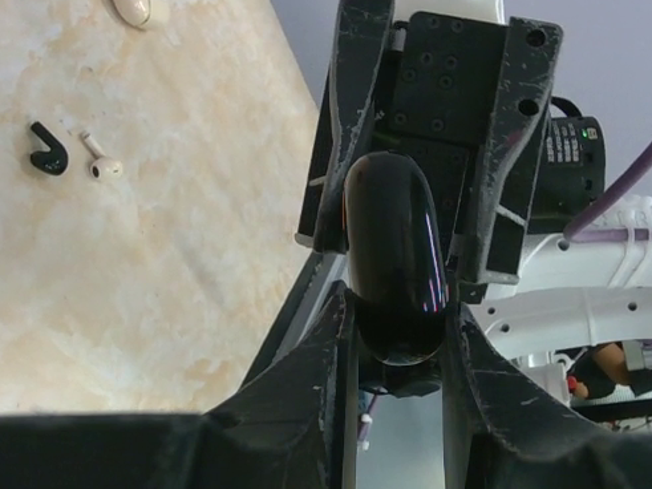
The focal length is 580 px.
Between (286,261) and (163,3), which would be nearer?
(163,3)

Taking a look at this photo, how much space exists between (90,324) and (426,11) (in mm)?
257

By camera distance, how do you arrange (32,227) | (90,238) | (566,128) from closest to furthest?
(566,128), (32,227), (90,238)

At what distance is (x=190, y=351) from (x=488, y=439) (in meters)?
0.38

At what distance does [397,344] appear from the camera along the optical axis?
132mm

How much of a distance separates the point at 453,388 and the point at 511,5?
0.63m

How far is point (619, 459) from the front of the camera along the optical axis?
35 millimetres

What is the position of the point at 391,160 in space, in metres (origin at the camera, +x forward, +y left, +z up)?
(0.137, -0.016, 0.020)

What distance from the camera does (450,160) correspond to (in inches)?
8.64

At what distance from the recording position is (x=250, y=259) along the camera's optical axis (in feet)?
1.68

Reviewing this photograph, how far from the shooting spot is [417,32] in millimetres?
225

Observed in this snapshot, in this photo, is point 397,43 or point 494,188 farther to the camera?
point 397,43

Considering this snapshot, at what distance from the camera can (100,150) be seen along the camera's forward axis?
38.2 cm

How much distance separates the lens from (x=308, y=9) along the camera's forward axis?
0.69m

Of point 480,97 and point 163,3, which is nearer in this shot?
point 480,97

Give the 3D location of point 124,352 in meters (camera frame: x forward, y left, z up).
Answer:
(0.370, 0.122, -0.066)

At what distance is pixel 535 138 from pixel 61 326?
272 millimetres

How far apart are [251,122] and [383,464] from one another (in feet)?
1.33

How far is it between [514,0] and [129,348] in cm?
53.5

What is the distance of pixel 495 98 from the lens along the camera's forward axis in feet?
0.65

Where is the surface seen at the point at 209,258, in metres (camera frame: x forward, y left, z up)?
(0.462, 0.089, -0.011)

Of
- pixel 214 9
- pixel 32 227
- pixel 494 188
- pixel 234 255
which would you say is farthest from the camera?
pixel 214 9

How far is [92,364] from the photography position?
1.145 feet
